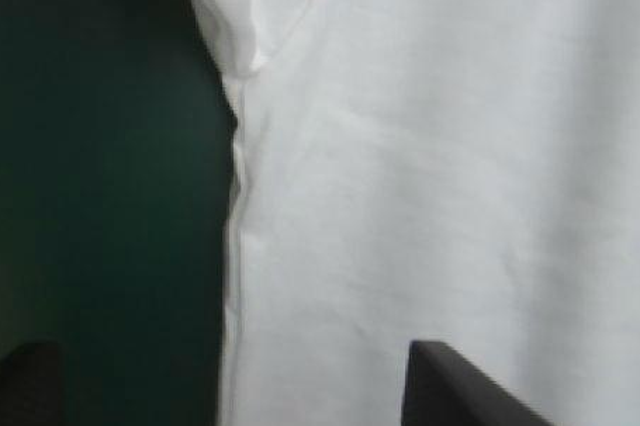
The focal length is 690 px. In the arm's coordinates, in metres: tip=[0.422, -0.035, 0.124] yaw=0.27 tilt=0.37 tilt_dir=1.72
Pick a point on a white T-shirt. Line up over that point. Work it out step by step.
White T-shirt: pixel (455, 79)
Where the gripper would land: (232, 347)
Gap right in the image ≈ 0.053 m
Gap up in the image ≈ 0.060 m
Image right, in the arm's axes = (cos(yaw), sin(yaw)) = (cos(0.27), sin(0.27)) = (0.964, 0.267)
Image up, in the arm's axes = (-sin(yaw), cos(yaw)) = (-0.267, 0.964)
Move = gap right × image right + gap up × image up = 0.053 × (0.964, 0.267) + 0.060 × (-0.267, 0.964) = (0.035, 0.072) m
Target = tip + move = (0.422, -0.035) + (0.035, 0.072) = (0.457, 0.037) m
Length of the move = √(0.035² + 0.072²) = 0.080 m
Lined up before the move (within 0.02 m)? 0.080 ≥ 0.02, so no
